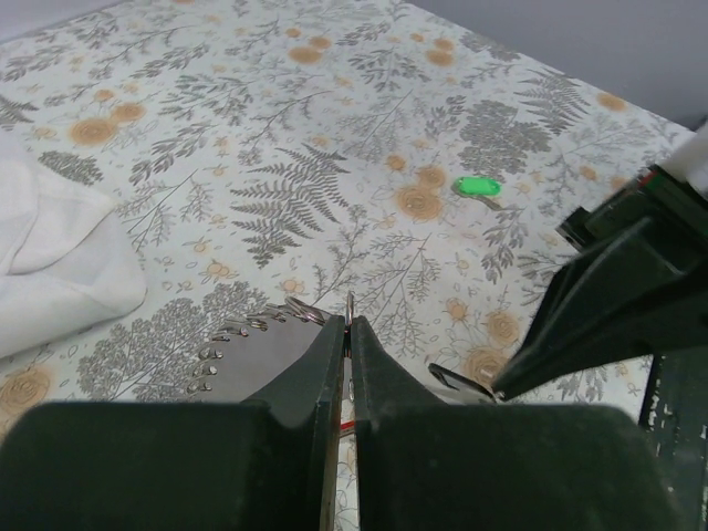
Q: Check: pixel (17, 224) nearer than 18 cm to camera?
A: No.
Q: Of pixel (111, 311) and pixel (493, 73), is the latter farther from the camera?
A: Yes.
Q: Which is farther out, pixel (490, 38) or pixel (644, 148)?
A: Pixel (490, 38).
Q: Compute the depth of pixel (545, 183) in camera coordinates. Measure in centimeters.
A: ~45.2 cm.
